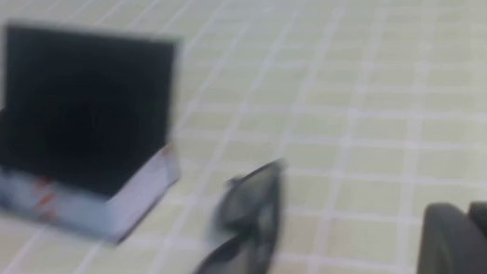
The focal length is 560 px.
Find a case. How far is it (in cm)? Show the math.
Pixel: (76, 123)
Opposite edges: (59, 227), (80, 32)
Size in pixels = √((80 - 59)² + (227 - 32)²) = 196 px
Actual size ≈ 14.1 cm
Distance from the camera = focal length · actual size / size in pixels = 560 · 14.1 / 196 = 40.3 cm
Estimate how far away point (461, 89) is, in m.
0.506
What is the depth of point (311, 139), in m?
0.471
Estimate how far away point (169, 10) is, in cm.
74.2
